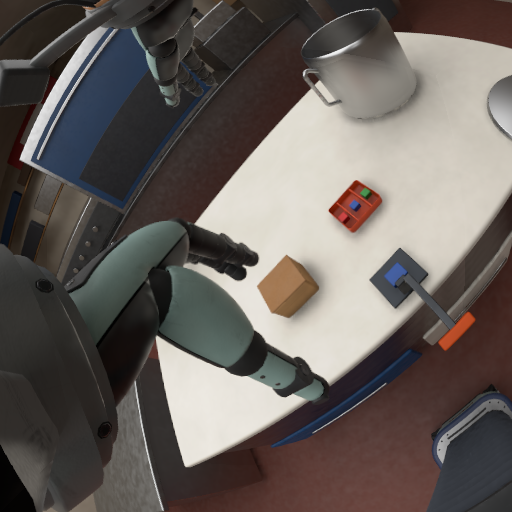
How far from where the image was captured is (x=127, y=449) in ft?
3.869

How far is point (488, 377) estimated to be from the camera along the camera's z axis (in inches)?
33.18

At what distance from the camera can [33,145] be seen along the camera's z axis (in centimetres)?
178.9

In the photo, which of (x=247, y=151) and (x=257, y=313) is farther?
(x=247, y=151)

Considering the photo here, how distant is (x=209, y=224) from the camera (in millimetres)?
1371

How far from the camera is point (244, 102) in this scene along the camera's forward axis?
2408mm

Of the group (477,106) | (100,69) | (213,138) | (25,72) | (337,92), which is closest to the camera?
(25,72)

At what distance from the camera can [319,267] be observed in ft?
2.616

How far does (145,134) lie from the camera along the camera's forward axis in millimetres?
2230

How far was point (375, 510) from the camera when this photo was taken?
0.873 meters

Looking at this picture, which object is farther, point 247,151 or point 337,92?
point 247,151

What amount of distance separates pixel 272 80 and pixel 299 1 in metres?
0.919

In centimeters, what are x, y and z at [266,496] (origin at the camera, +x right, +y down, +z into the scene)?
(7.3, 167.6, 132.2)

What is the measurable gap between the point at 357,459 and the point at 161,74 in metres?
1.714

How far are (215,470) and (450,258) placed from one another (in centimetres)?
164.7

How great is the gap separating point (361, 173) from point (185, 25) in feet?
2.601

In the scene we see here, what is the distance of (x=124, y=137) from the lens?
2161mm

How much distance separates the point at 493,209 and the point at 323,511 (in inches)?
69.57

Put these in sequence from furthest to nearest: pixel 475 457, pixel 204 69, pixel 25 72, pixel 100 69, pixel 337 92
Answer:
1. pixel 100 69
2. pixel 337 92
3. pixel 475 457
4. pixel 204 69
5. pixel 25 72

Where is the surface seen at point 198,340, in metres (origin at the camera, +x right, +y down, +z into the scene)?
(-0.018, 0.026, 0.077)

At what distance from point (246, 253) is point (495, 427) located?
3.062 feet

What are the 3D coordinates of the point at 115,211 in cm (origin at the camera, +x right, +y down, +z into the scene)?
(-159.3, -50.5, 270.7)

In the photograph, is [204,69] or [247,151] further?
[247,151]
